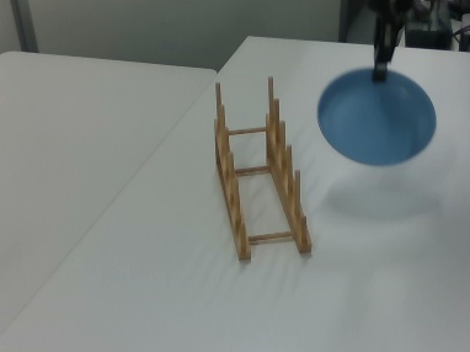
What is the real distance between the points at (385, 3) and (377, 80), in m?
0.150
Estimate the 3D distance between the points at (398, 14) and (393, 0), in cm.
2.5
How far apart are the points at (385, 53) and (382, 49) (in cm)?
1.6
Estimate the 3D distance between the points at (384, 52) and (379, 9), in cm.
6.8
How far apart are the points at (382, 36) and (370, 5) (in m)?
0.052
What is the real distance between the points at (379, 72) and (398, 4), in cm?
12.9
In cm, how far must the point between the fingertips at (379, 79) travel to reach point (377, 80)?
1.0
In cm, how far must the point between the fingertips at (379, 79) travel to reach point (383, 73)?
2.5
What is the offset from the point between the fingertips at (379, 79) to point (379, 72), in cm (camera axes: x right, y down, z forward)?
-0.6, -0.7, -2.5
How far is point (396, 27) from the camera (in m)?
1.225
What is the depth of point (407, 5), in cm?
119.2
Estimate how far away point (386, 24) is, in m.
1.204
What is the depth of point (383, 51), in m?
1.213
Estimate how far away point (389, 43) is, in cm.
120.2
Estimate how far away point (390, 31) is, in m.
1.208
